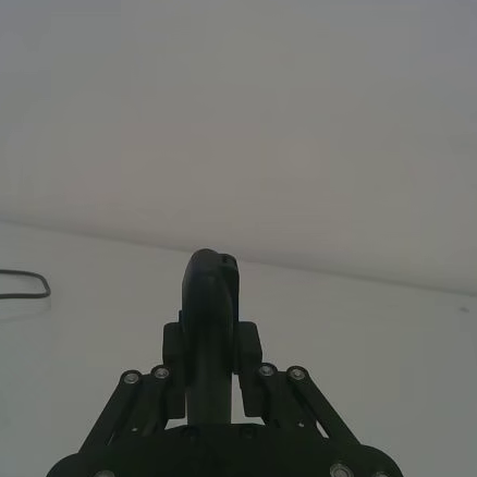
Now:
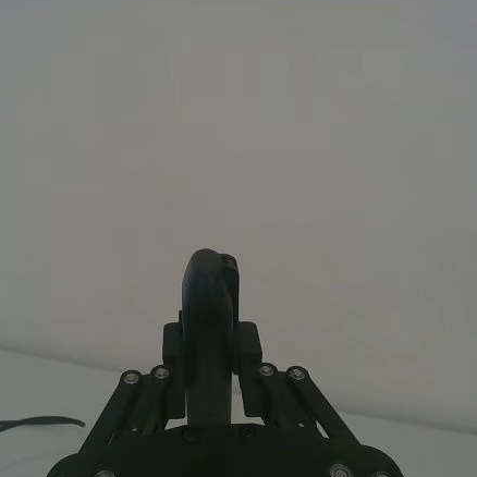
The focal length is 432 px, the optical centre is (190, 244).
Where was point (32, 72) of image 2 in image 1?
out of view
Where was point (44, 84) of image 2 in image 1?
out of view
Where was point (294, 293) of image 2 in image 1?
[276, 149]
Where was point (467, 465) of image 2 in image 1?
[427, 313]
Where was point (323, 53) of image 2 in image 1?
out of view
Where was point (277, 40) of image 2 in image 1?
out of view
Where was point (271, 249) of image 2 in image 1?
[256, 100]
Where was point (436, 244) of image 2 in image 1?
[429, 96]
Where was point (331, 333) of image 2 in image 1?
[310, 193]
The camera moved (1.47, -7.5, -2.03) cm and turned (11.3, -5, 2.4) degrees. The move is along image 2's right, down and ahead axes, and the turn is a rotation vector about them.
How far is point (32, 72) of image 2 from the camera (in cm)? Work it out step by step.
In image 1: out of view, so can't triangulate
Depth by eye ≈ 57.4 cm
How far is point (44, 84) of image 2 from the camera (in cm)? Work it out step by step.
In image 1: out of view, so can't triangulate
Depth by eye ≈ 57.1 cm
